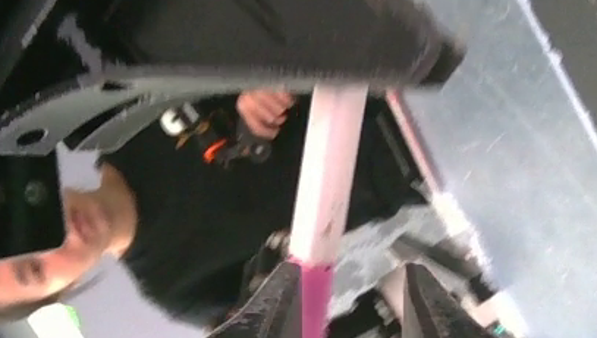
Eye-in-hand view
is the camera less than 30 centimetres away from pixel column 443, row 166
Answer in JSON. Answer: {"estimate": false}
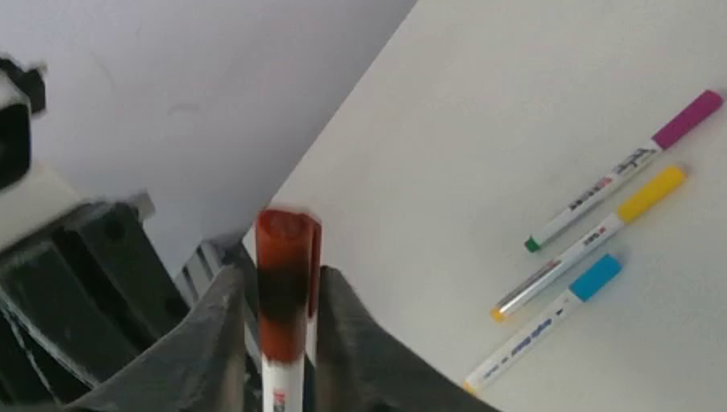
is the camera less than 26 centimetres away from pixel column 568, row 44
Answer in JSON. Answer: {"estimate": false}
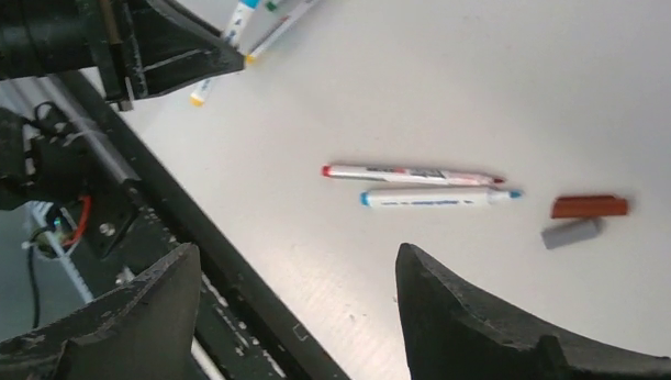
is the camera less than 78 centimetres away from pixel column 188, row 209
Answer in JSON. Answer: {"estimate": true}
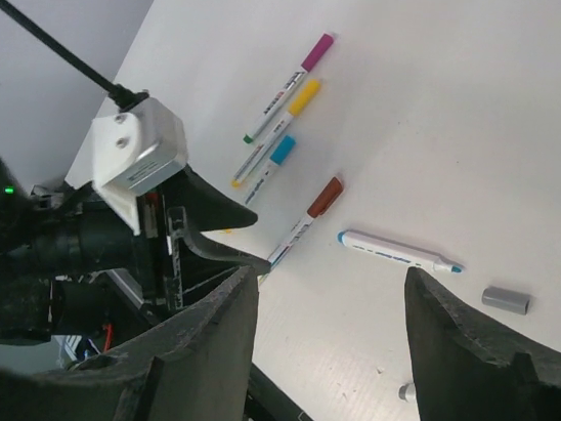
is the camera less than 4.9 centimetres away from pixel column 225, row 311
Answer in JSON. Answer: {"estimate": false}
